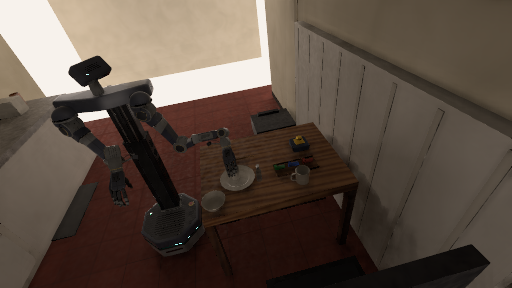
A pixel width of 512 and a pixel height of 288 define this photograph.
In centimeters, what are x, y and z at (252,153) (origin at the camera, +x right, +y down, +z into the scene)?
(-2.7, 7.4, 183.4)

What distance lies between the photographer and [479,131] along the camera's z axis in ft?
2.535

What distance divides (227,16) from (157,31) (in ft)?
5.128

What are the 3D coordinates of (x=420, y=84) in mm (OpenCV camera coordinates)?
(693, -251, 998)

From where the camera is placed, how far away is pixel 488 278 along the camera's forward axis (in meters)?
0.855

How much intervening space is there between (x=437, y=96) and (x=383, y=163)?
0.503 meters

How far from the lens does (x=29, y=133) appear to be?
2.274m

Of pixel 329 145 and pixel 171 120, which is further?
pixel 171 120

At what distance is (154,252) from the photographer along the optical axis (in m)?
2.116

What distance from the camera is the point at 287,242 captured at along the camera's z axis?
6.701 ft

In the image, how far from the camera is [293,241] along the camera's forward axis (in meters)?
2.043

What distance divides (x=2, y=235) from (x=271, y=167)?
2182 millimetres

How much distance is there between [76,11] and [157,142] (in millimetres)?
3529

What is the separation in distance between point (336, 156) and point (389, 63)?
0.709 metres

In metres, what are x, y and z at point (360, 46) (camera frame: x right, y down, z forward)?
(0.627, -0.585, 1.422)

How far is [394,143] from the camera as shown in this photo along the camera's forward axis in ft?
3.914

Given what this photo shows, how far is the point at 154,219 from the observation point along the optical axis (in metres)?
2.091

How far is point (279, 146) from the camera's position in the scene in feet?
6.109

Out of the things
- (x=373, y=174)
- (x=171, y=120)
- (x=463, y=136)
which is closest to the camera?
(x=463, y=136)

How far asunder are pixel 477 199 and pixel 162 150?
3250 mm

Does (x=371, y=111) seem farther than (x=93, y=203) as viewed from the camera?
No

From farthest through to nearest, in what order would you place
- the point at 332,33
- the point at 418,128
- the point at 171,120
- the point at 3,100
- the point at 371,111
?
1. the point at 171,120
2. the point at 3,100
3. the point at 332,33
4. the point at 371,111
5. the point at 418,128

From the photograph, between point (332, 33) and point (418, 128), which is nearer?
point (418, 128)
